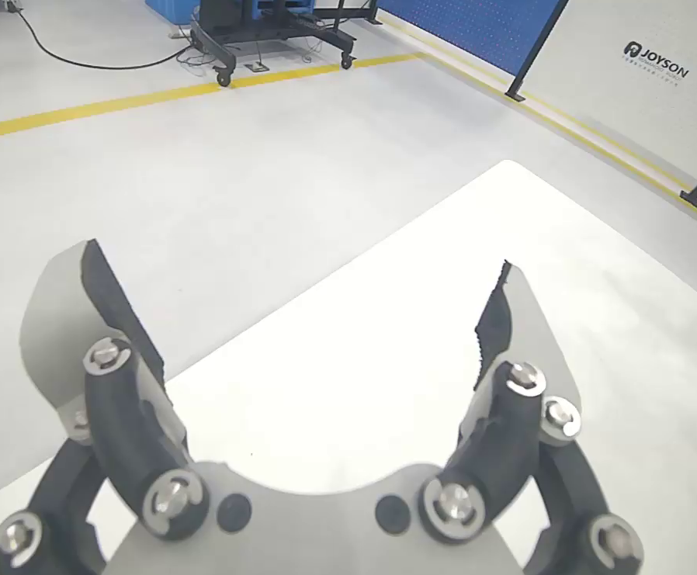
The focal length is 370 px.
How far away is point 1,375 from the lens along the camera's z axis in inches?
30.58

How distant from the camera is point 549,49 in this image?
2595mm

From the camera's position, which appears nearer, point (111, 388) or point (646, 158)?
point (111, 388)

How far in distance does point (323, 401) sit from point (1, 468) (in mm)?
805

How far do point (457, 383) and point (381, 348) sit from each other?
0.286 ft

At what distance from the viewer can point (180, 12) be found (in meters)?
2.13

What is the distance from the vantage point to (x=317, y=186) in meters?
1.54

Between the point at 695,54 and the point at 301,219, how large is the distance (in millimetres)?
2634

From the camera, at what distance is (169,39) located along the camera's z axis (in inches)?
79.20

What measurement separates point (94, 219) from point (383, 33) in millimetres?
3095

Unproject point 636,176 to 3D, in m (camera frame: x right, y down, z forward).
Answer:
(1.958, -0.748, 2.525)

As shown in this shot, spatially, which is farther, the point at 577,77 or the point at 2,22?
the point at 577,77

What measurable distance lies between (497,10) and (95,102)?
2.87m

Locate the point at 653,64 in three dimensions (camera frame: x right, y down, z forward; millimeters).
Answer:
(1957, -1412, 2260)

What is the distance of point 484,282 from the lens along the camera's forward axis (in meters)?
0.51

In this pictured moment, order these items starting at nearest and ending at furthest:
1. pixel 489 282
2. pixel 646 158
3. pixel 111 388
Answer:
1. pixel 111 388
2. pixel 489 282
3. pixel 646 158

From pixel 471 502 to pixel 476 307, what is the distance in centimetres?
44.4

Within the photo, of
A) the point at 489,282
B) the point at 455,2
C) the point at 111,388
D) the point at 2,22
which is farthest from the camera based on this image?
the point at 455,2

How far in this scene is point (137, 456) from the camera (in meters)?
0.07

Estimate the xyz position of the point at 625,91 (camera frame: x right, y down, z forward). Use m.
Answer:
(1.879, -1.319, 2.441)

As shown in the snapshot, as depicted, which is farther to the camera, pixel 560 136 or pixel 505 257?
pixel 560 136

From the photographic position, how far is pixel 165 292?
40.86 inches

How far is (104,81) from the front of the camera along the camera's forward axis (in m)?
1.56
